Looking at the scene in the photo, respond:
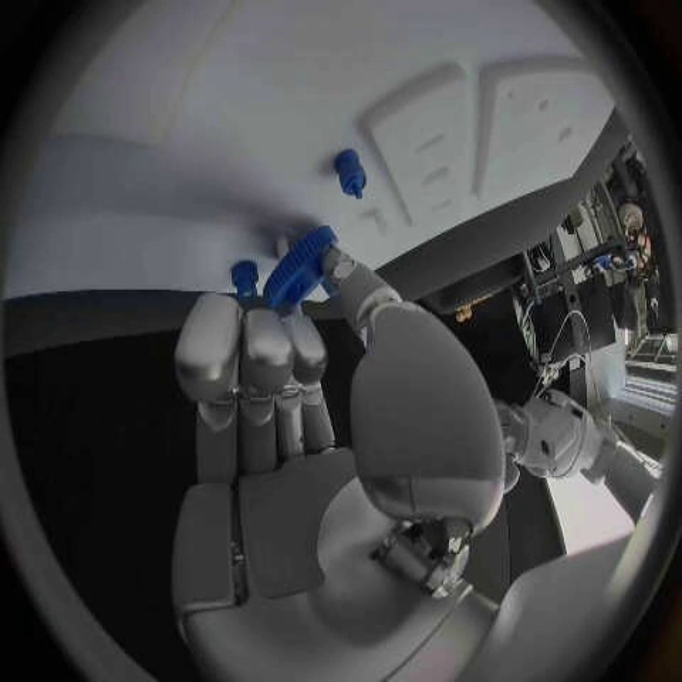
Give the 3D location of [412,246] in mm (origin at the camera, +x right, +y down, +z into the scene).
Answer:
(89, -87, 203)

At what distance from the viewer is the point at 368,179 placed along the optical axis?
100 mm

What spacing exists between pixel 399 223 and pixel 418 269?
0.180m

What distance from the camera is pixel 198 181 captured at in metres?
0.062

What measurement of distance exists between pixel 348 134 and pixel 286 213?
0.054 m

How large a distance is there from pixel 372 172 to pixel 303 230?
0.189 ft

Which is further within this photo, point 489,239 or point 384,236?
point 489,239

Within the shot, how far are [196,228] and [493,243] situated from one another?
17.05 inches

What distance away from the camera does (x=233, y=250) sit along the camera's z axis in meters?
0.117

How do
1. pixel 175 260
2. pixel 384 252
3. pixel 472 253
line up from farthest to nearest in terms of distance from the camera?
pixel 472 253
pixel 384 252
pixel 175 260

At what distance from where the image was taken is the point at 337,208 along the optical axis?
116 mm

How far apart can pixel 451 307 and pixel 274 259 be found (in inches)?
50.08

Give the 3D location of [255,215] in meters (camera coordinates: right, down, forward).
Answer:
(-0.047, -0.059, 0.098)

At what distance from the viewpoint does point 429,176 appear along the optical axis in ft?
0.322

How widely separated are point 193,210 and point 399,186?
11.9cm

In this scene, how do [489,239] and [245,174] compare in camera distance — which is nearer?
[245,174]

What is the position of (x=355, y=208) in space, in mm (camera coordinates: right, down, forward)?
(14, -74, 121)

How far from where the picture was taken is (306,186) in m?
0.093

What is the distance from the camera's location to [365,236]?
0.159 meters

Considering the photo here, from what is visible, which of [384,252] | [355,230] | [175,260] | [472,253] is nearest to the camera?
[175,260]

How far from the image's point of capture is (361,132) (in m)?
0.070

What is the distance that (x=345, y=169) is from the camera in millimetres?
80
